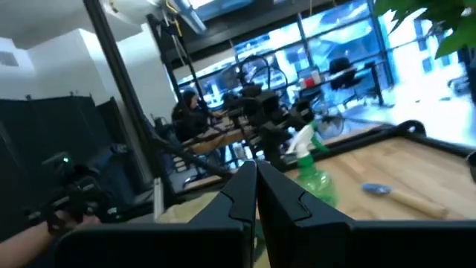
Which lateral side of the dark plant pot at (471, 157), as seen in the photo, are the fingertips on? left
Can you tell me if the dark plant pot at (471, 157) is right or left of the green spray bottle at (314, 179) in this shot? right
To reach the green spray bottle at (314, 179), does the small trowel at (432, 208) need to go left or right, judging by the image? left
